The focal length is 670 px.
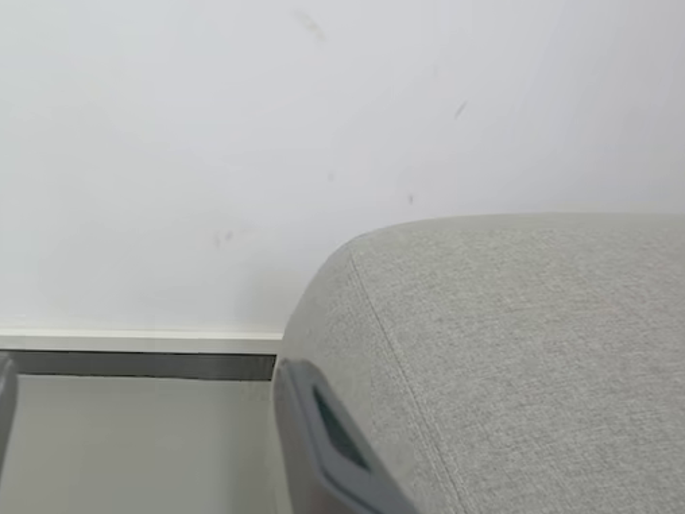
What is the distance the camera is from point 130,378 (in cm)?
82.3

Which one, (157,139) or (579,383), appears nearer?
(579,383)

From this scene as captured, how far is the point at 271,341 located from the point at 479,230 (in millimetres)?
403

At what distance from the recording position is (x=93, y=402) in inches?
30.47

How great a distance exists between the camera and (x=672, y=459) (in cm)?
29.6

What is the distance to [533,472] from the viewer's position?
0.978ft

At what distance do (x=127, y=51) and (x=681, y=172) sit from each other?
597mm

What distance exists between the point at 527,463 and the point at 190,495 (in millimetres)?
467

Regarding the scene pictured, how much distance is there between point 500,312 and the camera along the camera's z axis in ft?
1.296

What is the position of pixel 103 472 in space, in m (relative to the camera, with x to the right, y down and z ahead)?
(-0.257, 0.236, 0.676)

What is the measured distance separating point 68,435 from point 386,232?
45.7 cm

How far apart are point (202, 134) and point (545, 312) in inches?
17.02

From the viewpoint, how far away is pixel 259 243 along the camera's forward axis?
2.543ft

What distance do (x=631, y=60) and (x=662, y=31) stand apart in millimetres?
34

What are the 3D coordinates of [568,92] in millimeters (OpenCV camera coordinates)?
(216, -161, 761)

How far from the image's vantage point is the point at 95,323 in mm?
781

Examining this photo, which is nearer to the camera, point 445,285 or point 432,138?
point 445,285

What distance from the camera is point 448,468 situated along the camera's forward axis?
31.3 centimetres

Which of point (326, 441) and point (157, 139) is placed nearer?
point (326, 441)

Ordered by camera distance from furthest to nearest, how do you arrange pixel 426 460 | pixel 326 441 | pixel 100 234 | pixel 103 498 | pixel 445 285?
pixel 100 234 → pixel 103 498 → pixel 445 285 → pixel 426 460 → pixel 326 441

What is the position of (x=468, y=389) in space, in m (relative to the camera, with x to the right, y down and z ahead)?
(0.060, 0.065, 0.347)

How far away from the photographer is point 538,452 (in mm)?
306

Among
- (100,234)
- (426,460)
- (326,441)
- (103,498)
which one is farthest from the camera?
(100,234)
